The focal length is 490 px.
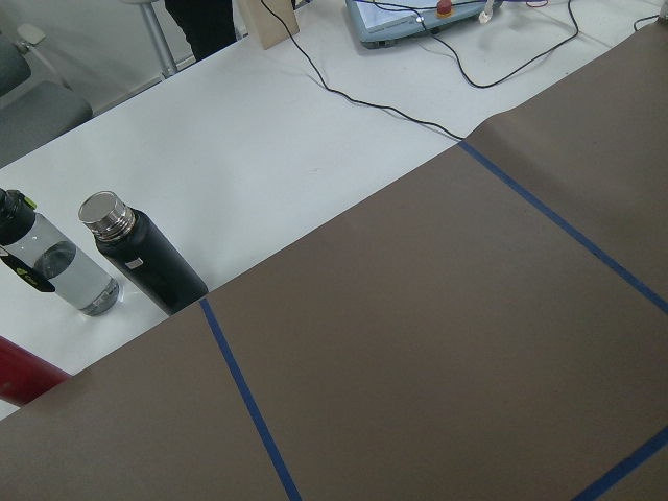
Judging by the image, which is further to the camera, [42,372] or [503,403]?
[42,372]

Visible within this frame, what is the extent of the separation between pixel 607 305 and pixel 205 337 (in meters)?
0.442

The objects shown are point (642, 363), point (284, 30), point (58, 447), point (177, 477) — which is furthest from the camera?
point (284, 30)

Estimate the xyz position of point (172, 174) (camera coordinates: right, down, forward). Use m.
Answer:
(-0.304, -0.148, 0.914)

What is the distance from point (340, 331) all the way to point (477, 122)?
18.87 inches

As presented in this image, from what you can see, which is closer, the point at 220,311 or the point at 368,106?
the point at 220,311

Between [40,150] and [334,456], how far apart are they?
3.129 feet

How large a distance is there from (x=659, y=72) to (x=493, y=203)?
312 mm

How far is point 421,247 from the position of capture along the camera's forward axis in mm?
581

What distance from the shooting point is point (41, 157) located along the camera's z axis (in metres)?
1.032

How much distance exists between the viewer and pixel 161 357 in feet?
1.878

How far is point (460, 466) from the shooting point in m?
0.440

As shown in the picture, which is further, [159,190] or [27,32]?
[27,32]

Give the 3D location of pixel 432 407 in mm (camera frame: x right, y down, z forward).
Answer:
(96, 151, 475)

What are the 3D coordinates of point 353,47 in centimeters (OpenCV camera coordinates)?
(3.9, -43.3, 102.1)

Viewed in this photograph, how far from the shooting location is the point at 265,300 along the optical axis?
586 mm

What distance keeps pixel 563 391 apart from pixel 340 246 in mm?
291

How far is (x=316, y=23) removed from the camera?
1.103 m

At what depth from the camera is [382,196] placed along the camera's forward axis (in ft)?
2.092

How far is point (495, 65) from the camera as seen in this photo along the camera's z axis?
896 mm

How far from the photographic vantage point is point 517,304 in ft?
1.690

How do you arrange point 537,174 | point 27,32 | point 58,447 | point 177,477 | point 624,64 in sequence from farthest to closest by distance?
point 27,32 > point 624,64 > point 537,174 > point 58,447 > point 177,477

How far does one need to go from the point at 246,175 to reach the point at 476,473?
2.031 ft
